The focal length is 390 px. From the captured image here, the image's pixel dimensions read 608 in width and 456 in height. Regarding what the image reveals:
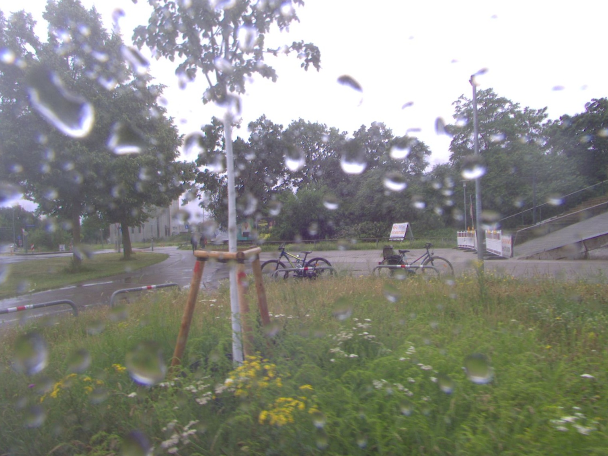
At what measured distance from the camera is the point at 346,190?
47435 millimetres

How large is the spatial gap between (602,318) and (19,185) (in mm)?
20995

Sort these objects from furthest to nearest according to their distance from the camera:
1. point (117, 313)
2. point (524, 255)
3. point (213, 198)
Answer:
point (213, 198)
point (524, 255)
point (117, 313)

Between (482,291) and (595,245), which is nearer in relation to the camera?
(482,291)

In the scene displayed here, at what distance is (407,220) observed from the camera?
4105cm

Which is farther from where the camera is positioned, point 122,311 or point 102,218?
point 102,218

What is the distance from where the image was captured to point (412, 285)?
283 inches

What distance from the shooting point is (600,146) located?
33.5m

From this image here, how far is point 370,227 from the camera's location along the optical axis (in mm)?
40106

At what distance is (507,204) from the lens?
1465 inches

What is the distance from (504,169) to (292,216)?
2224 cm

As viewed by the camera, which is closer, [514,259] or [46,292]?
[46,292]

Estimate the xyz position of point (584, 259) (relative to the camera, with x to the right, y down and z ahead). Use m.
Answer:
(9.80, 1.05, 13.52)

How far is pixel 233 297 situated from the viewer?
275 inches

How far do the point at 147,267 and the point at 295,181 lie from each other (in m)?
55.9

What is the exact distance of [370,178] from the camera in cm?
5118

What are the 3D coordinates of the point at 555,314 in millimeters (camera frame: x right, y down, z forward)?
(2954, 973, 4539)

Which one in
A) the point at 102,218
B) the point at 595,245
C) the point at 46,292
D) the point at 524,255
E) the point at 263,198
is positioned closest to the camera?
the point at 46,292

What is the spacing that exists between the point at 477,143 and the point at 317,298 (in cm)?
478

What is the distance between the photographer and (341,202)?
44.6 m

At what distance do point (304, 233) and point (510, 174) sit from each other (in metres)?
22.8

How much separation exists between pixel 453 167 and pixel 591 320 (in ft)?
149

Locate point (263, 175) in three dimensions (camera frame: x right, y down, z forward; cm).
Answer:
(-506, -632, 4979)
